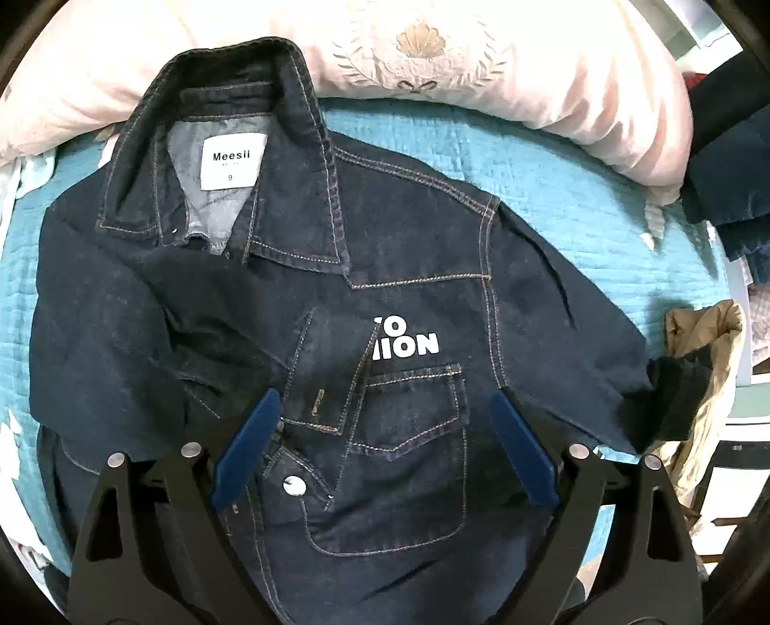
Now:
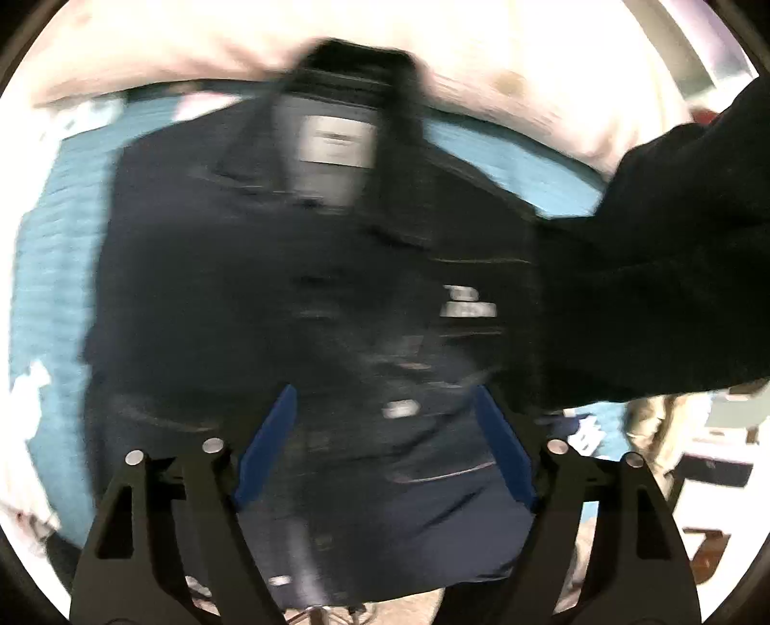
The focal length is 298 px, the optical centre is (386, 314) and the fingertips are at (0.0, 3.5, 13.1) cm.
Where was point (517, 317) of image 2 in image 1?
[465, 348]
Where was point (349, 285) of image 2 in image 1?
[236, 337]
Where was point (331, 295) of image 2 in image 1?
[207, 354]
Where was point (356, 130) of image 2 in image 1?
[254, 144]
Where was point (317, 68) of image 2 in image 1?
[198, 86]
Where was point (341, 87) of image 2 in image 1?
[229, 99]
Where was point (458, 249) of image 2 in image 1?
[384, 269]
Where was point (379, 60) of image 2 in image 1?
[256, 57]
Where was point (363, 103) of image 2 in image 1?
[256, 111]
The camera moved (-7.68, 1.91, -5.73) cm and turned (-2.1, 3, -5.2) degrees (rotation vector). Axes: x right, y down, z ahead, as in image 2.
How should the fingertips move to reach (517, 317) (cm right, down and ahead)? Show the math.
Match in image 1: (465, 348)
Lens distortion: too large to triangulate
Estimated depth ≈ 27.8 cm
Right of the camera ≈ 13.1 cm
Down from the camera ≈ 0.3 cm
From the fingertips = (right, down, depth) - fingertips = (13.1, 0.3, 27.8) - (0.0, 3.5, 13.1) = (13.1, -3.2, 14.7) cm
Between the fingers? no
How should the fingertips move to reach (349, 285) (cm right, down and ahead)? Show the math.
Match in image 1: (236, 337)
Lens distortion: too large to triangulate
Estimated depth ≈ 23.8 cm
Right of the camera = (x - centre x) × depth / focal length = (349 - 386) × 23.8 / 298 = -3.0 cm
Down from the camera = (y - centre y) × depth / focal length = (285 - 314) × 23.8 / 298 = -2.3 cm
From the fingertips = (right, down, depth) - fingertips = (-3.0, -2.3, 23.8) - (0.0, 3.5, 13.1) = (-3.0, -5.8, 10.7) cm
Between the fingers? no
